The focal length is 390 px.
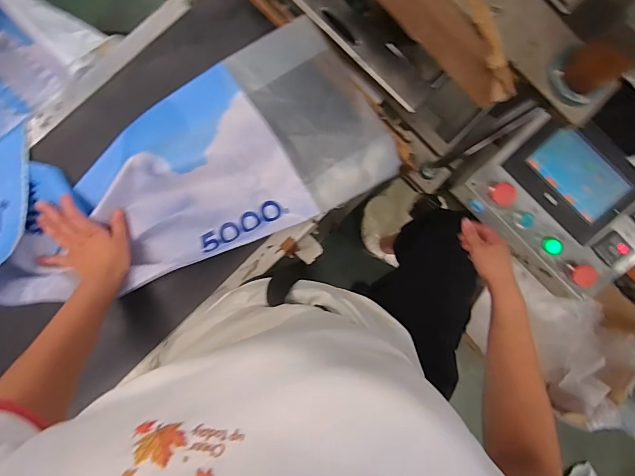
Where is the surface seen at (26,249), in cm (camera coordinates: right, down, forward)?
(-42.3, 1.7, 57.4)

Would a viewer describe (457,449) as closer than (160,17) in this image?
Yes

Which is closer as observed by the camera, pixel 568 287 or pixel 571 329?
pixel 568 287

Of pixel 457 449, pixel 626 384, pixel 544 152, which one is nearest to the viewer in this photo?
pixel 457 449

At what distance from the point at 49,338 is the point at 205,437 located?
0.350 m

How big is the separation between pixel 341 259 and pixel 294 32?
2.867 ft

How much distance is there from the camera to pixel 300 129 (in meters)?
0.622

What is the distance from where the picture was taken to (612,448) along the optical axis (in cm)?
162.5

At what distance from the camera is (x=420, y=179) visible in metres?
0.759

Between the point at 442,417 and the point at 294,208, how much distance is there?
1.331 feet

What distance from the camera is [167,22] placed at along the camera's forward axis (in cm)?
62.4

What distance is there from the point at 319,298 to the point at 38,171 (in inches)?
18.53

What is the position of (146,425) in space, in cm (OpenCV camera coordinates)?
(-8.9, 9.8, 20.4)

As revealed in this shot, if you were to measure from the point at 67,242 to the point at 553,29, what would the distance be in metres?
0.642

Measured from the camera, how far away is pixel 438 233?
29.99 inches

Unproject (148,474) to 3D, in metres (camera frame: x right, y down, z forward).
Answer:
(-0.077, 0.108, 0.180)

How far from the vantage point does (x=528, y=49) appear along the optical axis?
1.162 ft

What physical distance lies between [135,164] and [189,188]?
85mm

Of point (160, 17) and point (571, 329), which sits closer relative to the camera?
point (160, 17)

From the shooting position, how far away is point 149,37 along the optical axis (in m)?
0.623

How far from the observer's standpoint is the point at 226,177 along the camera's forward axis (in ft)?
1.991

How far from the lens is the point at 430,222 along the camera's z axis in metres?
0.780

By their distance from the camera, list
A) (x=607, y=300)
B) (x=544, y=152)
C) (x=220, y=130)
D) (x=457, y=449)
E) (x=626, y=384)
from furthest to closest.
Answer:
(x=607, y=300) → (x=626, y=384) → (x=544, y=152) → (x=220, y=130) → (x=457, y=449)
